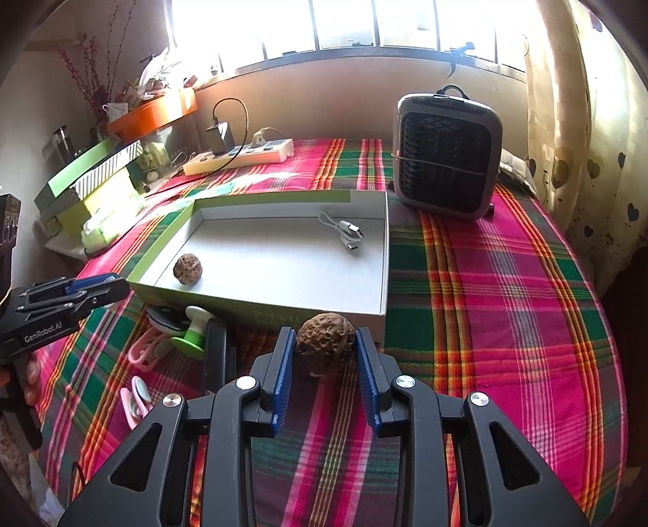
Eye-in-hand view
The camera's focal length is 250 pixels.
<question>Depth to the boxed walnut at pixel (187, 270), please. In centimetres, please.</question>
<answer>About 21.1 centimetres.</answer>
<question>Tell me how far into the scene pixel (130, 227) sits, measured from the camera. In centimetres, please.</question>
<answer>Around 35.2 centimetres.</answer>
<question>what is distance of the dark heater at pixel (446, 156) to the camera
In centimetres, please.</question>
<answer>Its depth is about 20.5 centimetres.</answer>
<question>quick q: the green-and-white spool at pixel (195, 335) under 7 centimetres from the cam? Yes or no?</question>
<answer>No</answer>
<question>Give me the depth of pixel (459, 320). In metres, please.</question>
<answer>Looks like 0.168 metres.</answer>
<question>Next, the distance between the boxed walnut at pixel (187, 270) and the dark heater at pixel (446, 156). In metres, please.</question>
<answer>It comes to 0.272 metres.</answer>
